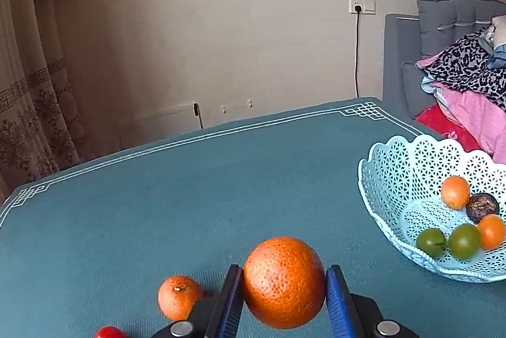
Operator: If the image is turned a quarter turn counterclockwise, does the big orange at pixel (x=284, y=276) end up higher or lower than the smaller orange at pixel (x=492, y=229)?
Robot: lower
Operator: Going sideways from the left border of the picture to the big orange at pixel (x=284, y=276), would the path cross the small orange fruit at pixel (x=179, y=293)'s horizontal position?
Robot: yes
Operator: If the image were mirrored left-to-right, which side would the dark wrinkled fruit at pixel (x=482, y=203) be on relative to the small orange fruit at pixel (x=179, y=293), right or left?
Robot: left
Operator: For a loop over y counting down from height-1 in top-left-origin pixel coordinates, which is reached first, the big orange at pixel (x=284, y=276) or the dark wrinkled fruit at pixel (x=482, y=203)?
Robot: the big orange
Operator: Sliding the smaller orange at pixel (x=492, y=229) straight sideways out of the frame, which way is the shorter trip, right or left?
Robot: right
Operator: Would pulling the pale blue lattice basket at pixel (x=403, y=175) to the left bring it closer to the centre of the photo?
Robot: yes
